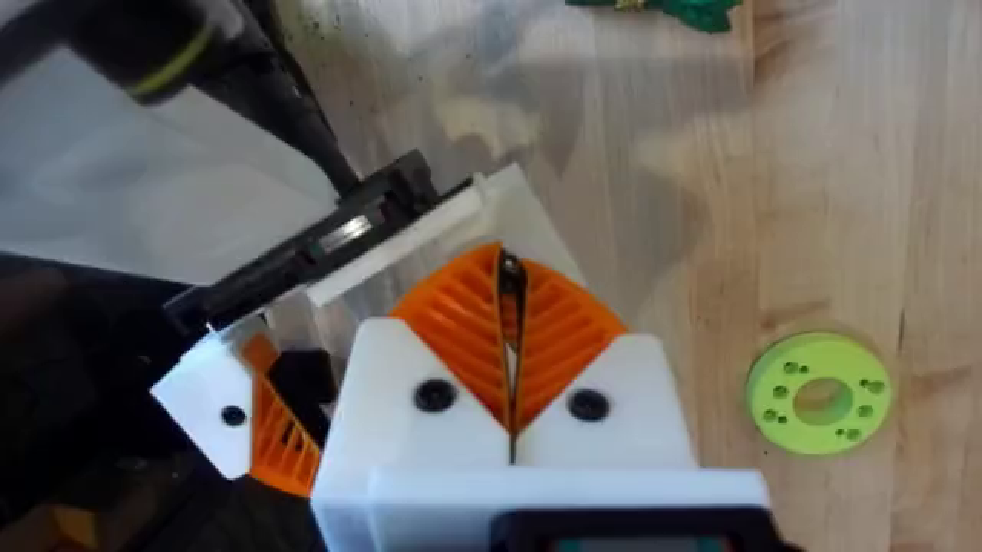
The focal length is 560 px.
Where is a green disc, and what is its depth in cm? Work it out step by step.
Pixel: (820, 391)
Endpoints: (771, 346), (864, 440)
Size in the image = √((864 - 771)² + (440 - 346)²) = 132 px
True size ≈ 9.1 cm
Depth = focal length · true size / size in the image = 560 · 9.1 / 132 = 38.6 cm
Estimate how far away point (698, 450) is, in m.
0.421
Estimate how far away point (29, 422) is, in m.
1.299
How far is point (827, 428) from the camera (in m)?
0.384
